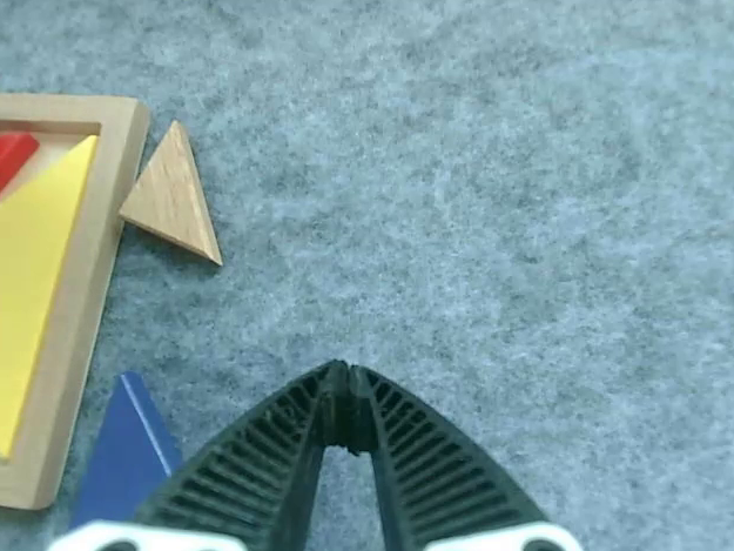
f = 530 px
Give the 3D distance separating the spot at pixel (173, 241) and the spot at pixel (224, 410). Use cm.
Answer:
roughly 5.0 cm
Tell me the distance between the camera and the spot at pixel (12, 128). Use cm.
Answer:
roughly 17.4 cm
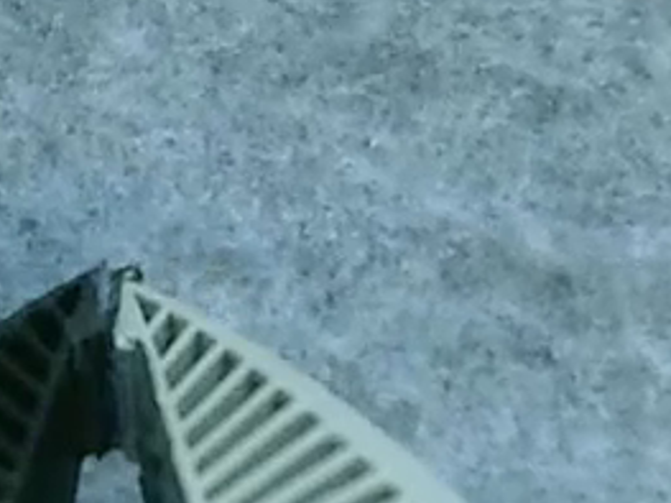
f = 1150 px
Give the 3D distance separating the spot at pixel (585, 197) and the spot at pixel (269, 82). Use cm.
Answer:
roughly 3.9 cm
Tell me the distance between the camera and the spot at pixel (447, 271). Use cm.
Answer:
roughly 13.8 cm
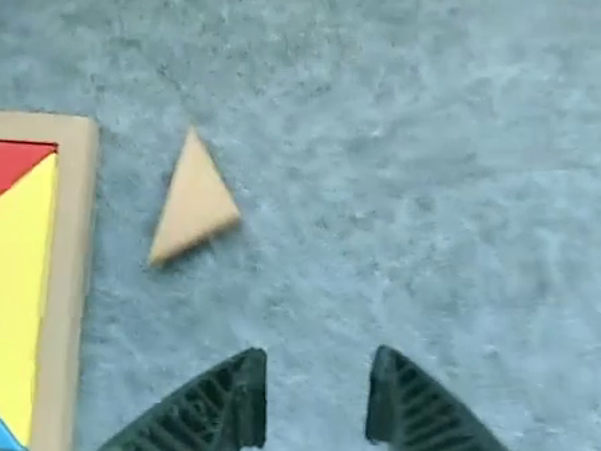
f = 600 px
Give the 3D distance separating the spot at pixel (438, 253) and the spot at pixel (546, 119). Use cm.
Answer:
roughly 5.8 cm
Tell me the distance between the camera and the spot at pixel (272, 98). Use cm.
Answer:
roughly 21.1 cm
